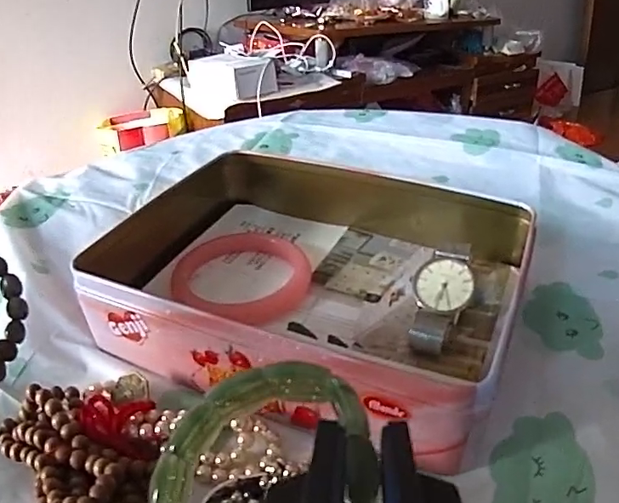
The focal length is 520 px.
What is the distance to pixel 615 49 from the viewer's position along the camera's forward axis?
115.33 inches

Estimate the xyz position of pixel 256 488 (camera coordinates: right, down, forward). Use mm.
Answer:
(-20, 83, 170)

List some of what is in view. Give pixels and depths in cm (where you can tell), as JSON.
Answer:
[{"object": "red knot", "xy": [110, 414], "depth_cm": 19.3}, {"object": "green jade bracelet", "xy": [237, 431]}]

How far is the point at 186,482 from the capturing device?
11.7 centimetres

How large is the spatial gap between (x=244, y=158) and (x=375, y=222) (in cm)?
9.4

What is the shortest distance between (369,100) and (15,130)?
1062mm

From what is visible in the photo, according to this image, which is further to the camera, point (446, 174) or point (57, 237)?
point (446, 174)

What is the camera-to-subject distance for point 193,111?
54.46 inches

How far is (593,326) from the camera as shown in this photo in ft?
0.784

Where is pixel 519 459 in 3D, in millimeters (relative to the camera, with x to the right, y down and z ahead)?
(81, 80, 180)

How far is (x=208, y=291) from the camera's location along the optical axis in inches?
11.10

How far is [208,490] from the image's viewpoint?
0.175 metres

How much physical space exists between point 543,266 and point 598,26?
3226 mm

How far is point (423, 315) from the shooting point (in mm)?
233

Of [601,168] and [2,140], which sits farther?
[2,140]

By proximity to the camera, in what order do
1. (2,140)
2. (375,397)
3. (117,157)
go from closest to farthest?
(375,397)
(117,157)
(2,140)

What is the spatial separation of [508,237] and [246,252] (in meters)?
0.153

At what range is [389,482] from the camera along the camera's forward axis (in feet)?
0.298
